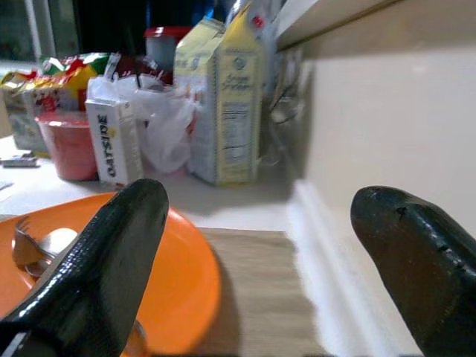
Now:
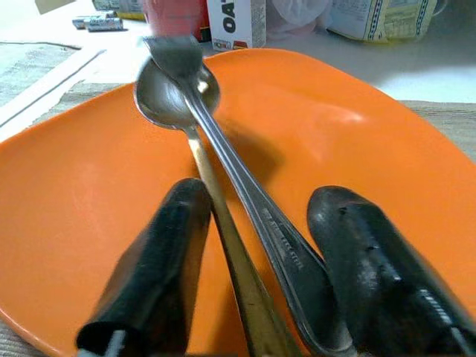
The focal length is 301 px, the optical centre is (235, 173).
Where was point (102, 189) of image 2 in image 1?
out of view
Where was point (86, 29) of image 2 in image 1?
[2, 165]
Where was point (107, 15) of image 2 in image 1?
[23, 155]
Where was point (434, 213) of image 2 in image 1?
[182, 302]
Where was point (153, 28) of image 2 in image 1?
[58, 169]
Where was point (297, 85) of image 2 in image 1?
hidden
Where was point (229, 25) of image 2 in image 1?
[111, 172]
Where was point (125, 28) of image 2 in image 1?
[37, 165]
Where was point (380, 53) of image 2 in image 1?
[223, 192]
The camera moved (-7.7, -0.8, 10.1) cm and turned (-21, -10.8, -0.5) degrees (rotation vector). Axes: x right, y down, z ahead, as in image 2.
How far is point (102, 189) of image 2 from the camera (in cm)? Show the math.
In image 1: out of view, so can't triangulate
Depth by eye ≈ 14.0 cm
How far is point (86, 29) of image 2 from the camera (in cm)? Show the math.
In image 1: (2, 165)
Lens distortion: small
Corrected for the turn = (2, 165) rotated by (21, 10.8, 0.5) degrees = (69, 54)
Shift in y = 54 - 29 = 25 px
Pixels from centre = 54 - 173 = -119 px
Depth = (focal length · move down - pixels from centre · move ahead) / shift = (301 · (-0.8) - (-119) · 10.1) / 25 = (-240.8 - (-1201.9)) / 25 = 961.1 / 25 = 38.4 cm
